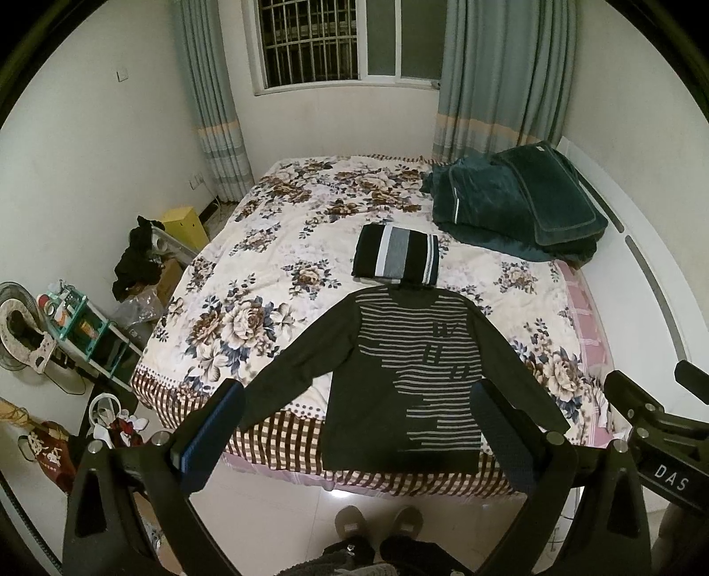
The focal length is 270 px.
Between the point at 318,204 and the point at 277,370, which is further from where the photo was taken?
the point at 318,204

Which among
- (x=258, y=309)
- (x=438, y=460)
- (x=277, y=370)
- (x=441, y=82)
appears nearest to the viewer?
(x=438, y=460)

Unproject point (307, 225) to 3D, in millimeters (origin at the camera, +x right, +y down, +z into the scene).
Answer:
(-235, -347, 1197)

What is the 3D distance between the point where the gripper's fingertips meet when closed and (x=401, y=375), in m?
0.677

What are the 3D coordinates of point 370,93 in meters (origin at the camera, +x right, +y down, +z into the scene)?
(0.081, -1.422, 1.457)

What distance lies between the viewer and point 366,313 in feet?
2.928

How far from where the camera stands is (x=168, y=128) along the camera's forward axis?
1.353 metres

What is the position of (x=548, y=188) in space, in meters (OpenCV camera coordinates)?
(0.903, -0.536, 0.972)

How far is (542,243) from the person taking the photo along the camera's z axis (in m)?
1.001

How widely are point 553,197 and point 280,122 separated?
191.3 cm

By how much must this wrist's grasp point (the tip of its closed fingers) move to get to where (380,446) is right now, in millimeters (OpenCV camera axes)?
(57, 352, 514)

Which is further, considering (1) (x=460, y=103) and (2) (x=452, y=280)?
(1) (x=460, y=103)

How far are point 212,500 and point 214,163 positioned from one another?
2454mm

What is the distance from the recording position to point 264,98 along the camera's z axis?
1.540m

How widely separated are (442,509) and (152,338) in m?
1.576

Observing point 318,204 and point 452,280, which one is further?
point 318,204

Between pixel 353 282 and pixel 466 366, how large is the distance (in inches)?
19.47

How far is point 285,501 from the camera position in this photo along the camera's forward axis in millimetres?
1044

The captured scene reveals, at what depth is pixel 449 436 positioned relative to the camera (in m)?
0.652

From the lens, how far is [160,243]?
1.366 meters

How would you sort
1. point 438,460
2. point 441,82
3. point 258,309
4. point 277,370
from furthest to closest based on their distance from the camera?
point 441,82
point 258,309
point 277,370
point 438,460

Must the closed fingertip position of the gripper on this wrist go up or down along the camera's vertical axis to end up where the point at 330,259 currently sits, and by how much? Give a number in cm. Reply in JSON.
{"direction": "up", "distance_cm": 19.9}

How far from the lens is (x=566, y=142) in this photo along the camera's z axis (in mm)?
1159

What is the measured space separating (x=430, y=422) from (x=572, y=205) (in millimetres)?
1127

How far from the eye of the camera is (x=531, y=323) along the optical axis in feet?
2.853

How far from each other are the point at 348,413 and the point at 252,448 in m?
0.297

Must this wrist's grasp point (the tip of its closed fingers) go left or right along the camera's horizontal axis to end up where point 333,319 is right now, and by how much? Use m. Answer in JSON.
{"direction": "left", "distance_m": 0.080}
